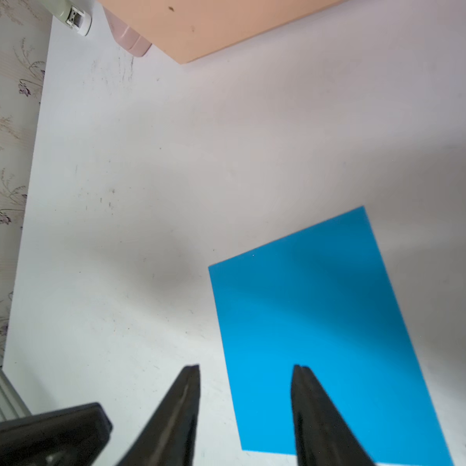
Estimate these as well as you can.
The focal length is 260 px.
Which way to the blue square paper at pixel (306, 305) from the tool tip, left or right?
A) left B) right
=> B
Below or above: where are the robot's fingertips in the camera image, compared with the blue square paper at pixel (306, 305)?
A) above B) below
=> B
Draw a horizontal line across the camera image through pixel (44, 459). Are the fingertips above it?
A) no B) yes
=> B
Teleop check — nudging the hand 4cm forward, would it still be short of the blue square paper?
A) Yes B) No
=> A
